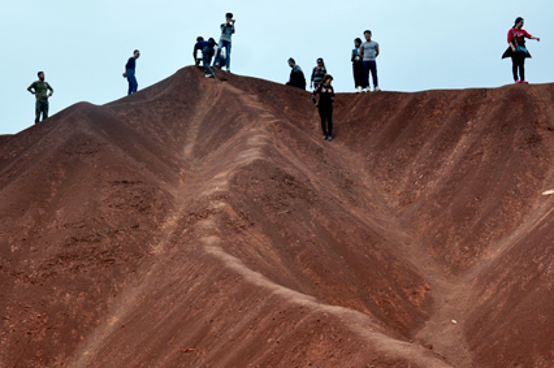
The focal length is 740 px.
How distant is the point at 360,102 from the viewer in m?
31.6

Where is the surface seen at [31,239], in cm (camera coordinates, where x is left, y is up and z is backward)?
(697, -157, -2041)

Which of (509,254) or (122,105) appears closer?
(509,254)

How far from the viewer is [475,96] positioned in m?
28.7

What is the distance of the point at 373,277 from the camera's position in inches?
790

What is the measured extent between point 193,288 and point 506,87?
17.0 metres

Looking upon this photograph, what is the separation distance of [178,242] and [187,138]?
9.82 metres

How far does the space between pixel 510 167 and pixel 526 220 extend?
2.95 metres

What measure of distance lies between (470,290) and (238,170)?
7694 mm

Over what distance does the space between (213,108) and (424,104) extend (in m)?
8.43

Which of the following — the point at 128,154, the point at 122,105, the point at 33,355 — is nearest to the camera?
the point at 33,355

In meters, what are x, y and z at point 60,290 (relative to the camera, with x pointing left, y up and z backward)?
(5.66, -2.78, -18.75)

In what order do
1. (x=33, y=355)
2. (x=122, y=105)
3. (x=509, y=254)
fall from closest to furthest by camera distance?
(x=33, y=355)
(x=509, y=254)
(x=122, y=105)

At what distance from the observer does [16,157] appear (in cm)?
2490

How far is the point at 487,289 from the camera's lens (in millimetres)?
19470

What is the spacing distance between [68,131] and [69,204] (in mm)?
4303

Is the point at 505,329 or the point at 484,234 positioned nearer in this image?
the point at 505,329

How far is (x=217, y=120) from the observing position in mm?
29804

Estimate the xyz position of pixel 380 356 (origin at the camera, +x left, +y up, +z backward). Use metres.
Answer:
(-1.39, -2.34, -9.97)

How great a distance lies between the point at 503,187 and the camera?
2407 centimetres

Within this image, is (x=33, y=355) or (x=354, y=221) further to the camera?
(x=354, y=221)

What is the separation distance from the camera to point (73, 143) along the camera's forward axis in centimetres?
2450

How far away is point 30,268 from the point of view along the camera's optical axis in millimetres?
19343
